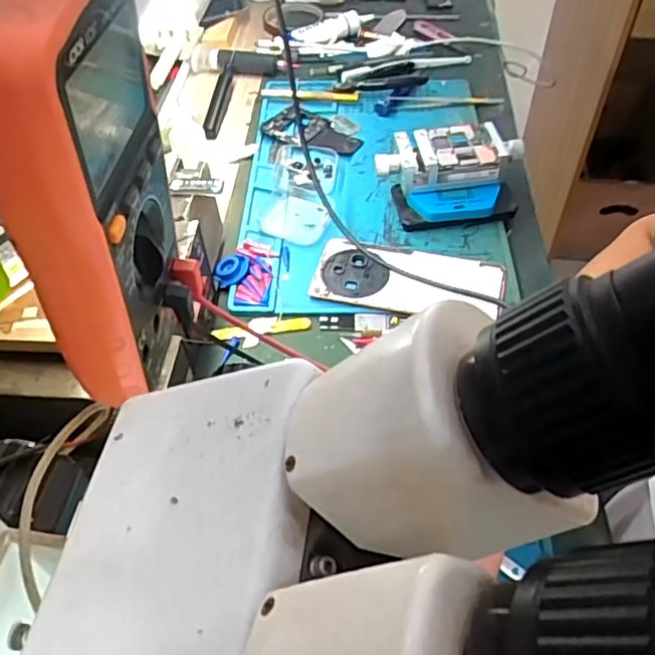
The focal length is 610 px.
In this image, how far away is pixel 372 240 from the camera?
56.5 cm

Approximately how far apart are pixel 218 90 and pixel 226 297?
32.3 cm

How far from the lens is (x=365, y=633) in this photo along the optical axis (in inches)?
3.78

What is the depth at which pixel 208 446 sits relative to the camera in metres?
0.162

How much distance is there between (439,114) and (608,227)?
0.919 meters

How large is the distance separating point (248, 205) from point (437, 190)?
184mm

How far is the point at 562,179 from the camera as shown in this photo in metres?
1.332

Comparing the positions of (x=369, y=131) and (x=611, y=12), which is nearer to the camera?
(x=369, y=131)

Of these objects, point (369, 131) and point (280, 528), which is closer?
point (280, 528)

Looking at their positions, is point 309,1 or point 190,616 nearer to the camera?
point 190,616

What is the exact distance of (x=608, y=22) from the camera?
1.052 m

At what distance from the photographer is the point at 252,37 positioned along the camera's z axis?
2.769ft

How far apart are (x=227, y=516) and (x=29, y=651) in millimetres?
59

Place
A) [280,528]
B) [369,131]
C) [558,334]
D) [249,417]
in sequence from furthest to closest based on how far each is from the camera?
1. [369,131]
2. [249,417]
3. [280,528]
4. [558,334]

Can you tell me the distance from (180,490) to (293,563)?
3.8 cm

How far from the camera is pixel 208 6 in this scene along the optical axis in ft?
2.716

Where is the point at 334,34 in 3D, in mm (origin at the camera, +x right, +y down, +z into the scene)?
(9, -389, 811)

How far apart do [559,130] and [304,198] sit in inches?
36.27

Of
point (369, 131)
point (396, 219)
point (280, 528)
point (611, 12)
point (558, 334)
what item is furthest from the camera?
point (611, 12)

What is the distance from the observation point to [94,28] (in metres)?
0.198

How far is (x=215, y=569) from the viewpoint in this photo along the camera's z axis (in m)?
0.136

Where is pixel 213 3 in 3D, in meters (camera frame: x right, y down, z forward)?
(-0.159, -0.451, 0.848)

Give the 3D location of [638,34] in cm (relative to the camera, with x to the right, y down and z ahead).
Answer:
(53.6, -50.4, 105.1)
